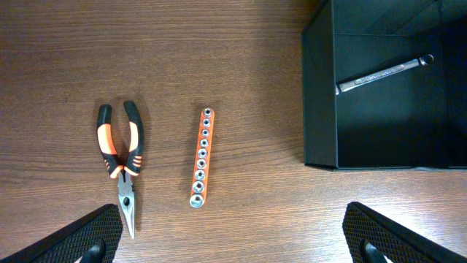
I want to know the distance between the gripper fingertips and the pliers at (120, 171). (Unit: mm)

231 millimetres in a straight line.

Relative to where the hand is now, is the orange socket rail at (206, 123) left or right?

It's left for the orange socket rail at (206, 123).

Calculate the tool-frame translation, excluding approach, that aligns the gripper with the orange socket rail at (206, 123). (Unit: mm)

It's 33 millimetres left and 49 millimetres down in the gripper's frame.

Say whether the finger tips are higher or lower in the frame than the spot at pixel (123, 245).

The finger tips are higher in the frame.

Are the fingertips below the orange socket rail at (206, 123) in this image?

Yes.

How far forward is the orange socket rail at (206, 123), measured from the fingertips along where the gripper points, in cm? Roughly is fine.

20 centimetres ahead.

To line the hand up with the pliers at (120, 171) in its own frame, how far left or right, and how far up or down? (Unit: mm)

To line the gripper up with the pliers at (120, 171) in its own frame, it should move 135 millimetres left and 95 millimetres down.

